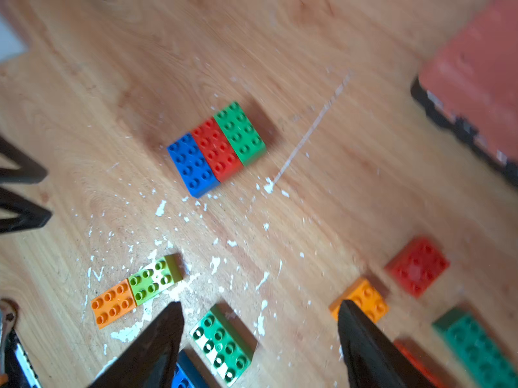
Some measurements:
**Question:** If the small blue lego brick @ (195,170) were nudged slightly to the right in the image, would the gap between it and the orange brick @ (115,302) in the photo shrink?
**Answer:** No.

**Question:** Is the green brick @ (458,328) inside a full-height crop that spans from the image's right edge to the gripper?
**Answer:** Yes.

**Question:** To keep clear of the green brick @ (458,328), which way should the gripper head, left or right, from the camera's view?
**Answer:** Left.

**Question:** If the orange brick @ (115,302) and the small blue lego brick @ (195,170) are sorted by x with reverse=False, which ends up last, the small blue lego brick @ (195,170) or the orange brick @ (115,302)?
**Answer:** The small blue lego brick.

